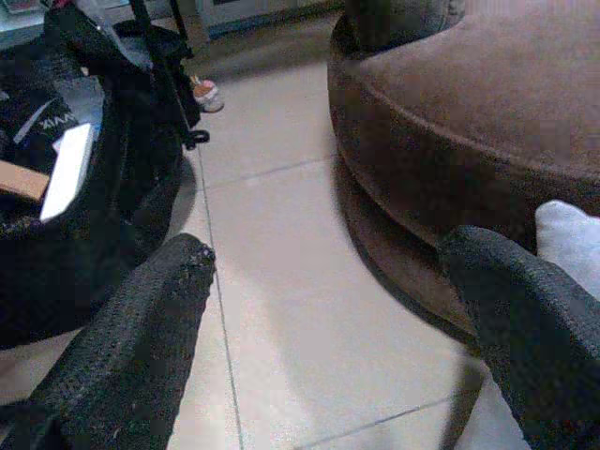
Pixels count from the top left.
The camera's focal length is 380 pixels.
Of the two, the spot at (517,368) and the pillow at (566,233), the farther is the pillow at (566,233).
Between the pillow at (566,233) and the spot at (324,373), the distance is 39 cm.
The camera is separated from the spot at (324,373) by 56 cm.
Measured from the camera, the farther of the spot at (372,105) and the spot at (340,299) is the spot at (340,299).
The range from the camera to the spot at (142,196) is 71 cm.
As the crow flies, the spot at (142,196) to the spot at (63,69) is 32 cm.
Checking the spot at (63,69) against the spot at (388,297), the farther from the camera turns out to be the spot at (63,69).
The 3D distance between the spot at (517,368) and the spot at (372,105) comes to 37 cm.
